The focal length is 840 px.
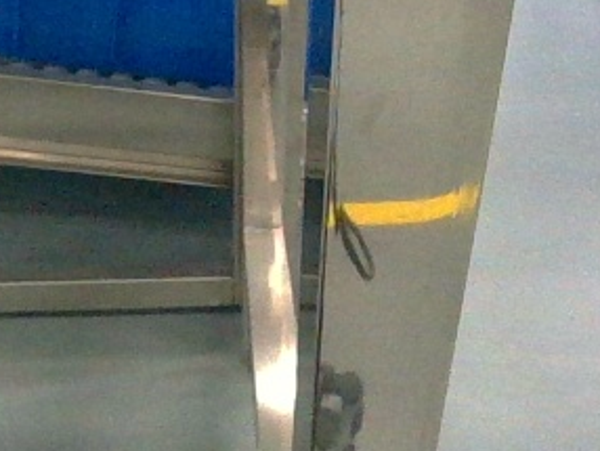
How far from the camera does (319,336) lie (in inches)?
9.19

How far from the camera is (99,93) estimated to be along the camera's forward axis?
83.3cm

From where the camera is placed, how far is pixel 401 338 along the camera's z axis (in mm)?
233

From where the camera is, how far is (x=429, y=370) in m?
0.241

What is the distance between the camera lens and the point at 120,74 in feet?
2.886
